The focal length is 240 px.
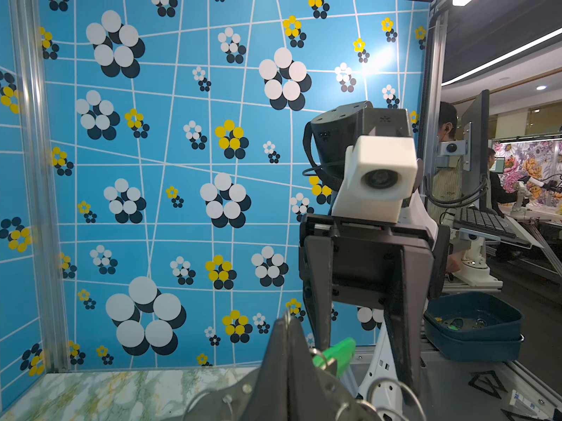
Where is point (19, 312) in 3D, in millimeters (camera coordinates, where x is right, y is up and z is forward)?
(-627, -226, 596)

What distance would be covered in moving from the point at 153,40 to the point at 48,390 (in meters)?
0.784

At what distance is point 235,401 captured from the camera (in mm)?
83

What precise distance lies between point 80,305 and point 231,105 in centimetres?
66.2

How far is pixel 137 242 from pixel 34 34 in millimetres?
531

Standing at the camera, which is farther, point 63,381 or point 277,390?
point 63,381

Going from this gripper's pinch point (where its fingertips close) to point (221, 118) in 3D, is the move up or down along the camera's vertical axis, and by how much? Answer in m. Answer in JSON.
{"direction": "up", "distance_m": 0.281}

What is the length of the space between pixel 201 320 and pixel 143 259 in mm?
232

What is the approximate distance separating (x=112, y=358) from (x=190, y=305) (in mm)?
257

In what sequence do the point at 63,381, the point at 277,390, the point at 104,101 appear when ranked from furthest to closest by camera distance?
1. the point at 104,101
2. the point at 63,381
3. the point at 277,390

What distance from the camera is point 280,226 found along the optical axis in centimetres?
68.0

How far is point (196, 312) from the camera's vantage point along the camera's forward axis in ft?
2.292

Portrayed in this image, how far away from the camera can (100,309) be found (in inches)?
26.80

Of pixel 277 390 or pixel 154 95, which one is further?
pixel 154 95

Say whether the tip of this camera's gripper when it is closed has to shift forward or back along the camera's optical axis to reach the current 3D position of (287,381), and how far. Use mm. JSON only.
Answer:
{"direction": "back", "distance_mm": 25}

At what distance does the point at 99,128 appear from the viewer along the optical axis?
24.15 inches

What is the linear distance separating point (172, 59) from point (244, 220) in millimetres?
438

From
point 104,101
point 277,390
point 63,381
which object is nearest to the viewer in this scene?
point 277,390

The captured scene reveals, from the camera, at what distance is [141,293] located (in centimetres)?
68.1

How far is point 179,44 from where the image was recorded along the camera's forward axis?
0.584 metres

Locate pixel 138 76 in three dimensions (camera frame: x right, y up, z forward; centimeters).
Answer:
(-36.8, 32.5, 59.4)

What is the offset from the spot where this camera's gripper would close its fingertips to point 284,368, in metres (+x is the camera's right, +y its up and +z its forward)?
(0.000, 0.002, -0.026)

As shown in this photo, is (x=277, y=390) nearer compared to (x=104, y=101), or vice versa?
(x=277, y=390)

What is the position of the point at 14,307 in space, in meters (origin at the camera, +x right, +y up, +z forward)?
(-0.633, -0.214, 0.589)

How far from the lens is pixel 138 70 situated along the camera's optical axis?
59.1cm

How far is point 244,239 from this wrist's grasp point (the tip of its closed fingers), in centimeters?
59.1

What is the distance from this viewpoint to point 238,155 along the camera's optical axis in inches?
25.28
